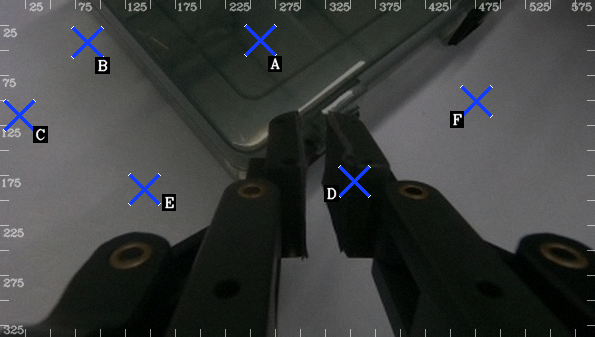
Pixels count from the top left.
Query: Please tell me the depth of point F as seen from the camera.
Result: 18.1 cm.
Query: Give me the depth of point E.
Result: 13.5 cm.
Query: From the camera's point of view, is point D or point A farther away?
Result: Point A.
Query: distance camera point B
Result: 15.2 cm.
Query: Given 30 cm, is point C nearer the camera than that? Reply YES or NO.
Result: YES.
